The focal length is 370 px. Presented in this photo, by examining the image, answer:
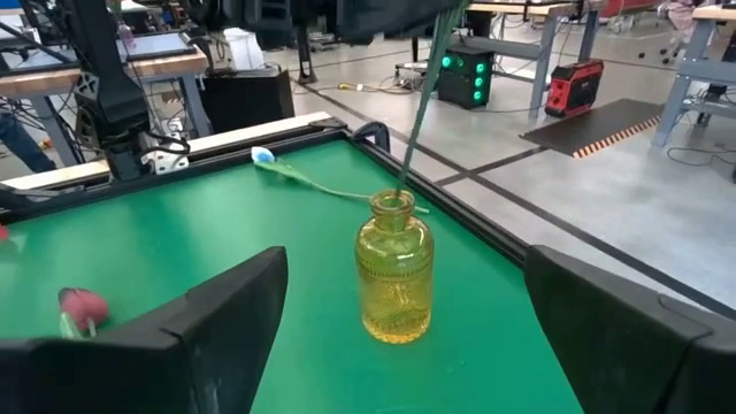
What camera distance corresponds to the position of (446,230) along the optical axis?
18.25 inches

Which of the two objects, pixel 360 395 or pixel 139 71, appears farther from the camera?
pixel 139 71

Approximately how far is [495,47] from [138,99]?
10.060ft

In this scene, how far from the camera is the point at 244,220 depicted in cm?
51.2

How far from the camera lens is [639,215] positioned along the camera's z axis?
5.631ft

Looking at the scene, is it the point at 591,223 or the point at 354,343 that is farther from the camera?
the point at 591,223

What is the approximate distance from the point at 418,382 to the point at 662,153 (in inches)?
104.29

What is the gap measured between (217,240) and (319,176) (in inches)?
7.78

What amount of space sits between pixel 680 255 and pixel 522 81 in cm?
266.4

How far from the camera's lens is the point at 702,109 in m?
2.337

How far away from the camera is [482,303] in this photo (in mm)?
361

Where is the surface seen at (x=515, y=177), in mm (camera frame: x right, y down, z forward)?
(839, -153, 2108)

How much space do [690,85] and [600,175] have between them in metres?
0.980

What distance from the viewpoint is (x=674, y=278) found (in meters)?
1.370

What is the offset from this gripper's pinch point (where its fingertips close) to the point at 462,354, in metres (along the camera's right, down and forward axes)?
(0.070, 0.107, 0.204)

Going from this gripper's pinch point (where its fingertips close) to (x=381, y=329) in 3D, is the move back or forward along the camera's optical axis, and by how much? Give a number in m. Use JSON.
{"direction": "forward", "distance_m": 0.208}

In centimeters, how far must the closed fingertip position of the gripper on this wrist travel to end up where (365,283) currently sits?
19.7

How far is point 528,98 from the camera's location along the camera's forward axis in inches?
130.42

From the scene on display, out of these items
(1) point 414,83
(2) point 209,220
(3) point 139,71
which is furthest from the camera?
(1) point 414,83

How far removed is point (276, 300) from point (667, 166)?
104.93 inches

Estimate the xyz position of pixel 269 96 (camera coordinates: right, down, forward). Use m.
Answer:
(-0.651, -0.730, 2.516)

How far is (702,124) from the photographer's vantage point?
8.407 ft

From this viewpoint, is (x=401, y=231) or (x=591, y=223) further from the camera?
(x=591, y=223)

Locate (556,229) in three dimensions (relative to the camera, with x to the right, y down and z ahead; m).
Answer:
(0.845, 0.110, 1.668)

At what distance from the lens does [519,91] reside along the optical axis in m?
3.490

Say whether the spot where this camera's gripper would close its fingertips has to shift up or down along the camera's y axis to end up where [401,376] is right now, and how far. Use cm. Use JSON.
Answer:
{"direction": "down", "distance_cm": 11.9}

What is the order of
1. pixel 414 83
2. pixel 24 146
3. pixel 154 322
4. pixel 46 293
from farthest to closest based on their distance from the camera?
pixel 414 83
pixel 24 146
pixel 46 293
pixel 154 322
